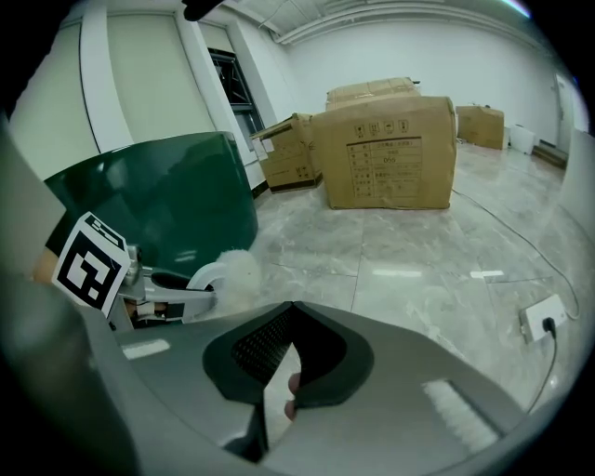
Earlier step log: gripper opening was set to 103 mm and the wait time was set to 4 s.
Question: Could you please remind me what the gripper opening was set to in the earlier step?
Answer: 103 mm

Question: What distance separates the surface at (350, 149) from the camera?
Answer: About 467 millimeters.

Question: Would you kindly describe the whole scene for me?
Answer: The view shows a room with white walls and a shiny, marble-like tiled floor, seen through a wide-angle lens. Several cardboard boxes stand towards the back, and a large dark green object is on the left. Parts of a gripper fill the foreground, and a power strip with a cable lies on the floor to the right.

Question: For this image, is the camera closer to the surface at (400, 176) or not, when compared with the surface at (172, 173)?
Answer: no

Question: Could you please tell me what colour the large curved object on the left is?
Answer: The large curved object on the left is dark green.

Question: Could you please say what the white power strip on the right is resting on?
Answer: The white power strip is resting on the tiled floor.

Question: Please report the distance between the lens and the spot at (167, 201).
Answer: 295 millimeters from the camera.

